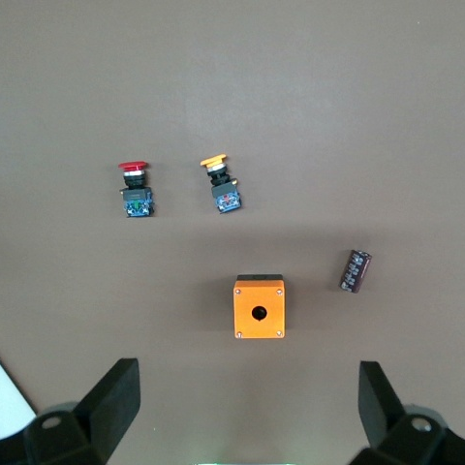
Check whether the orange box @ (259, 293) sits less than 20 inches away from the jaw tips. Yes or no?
Yes
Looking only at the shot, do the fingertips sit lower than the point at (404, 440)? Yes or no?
No
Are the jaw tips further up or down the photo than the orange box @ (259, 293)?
Down
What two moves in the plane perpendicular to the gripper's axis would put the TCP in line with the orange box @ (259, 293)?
Left 0.5 inches, down 2.6 inches
